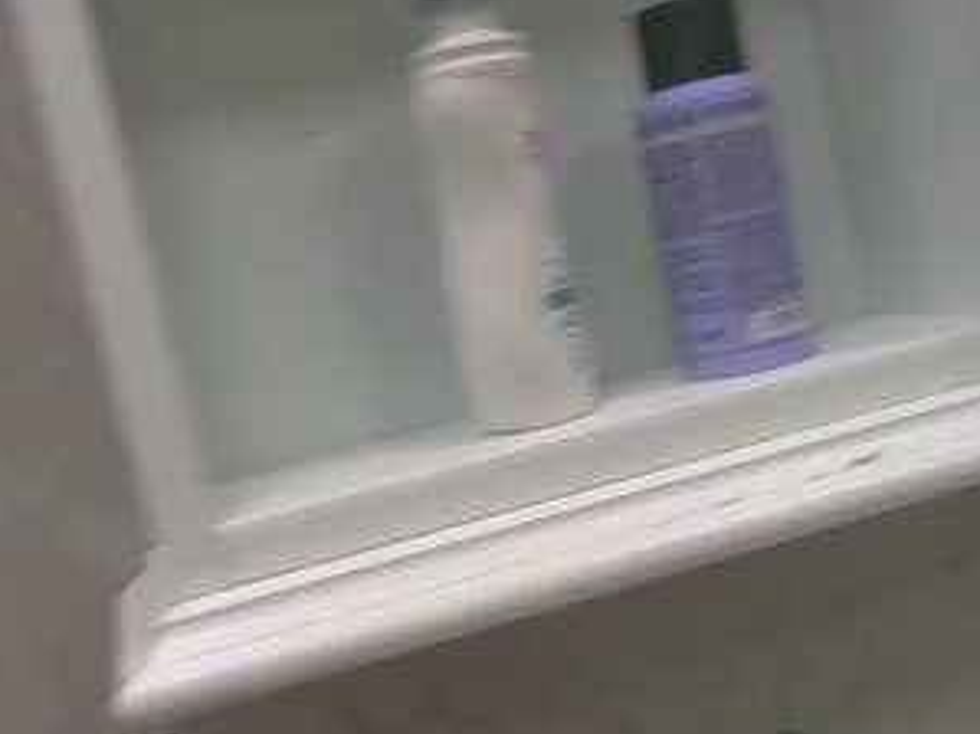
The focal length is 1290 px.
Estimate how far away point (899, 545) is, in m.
0.486
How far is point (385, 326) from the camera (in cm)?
43.2
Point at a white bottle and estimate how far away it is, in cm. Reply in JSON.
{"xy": [522, 345], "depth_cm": 38.2}
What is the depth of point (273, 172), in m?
0.417
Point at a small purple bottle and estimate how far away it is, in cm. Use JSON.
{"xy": [725, 240], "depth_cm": 39.5}
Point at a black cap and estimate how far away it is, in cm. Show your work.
Pixel: (689, 34)
Edge pixels: (643, 51), (735, 29)
Apparent span = sqrt((735 - 643)**2 + (51 - 29)**2) = 95 px
True span ~ 2.9 cm
Distance = focal length * true span / apparent span = 1290 * 2.9 / 95 = 39.4 cm
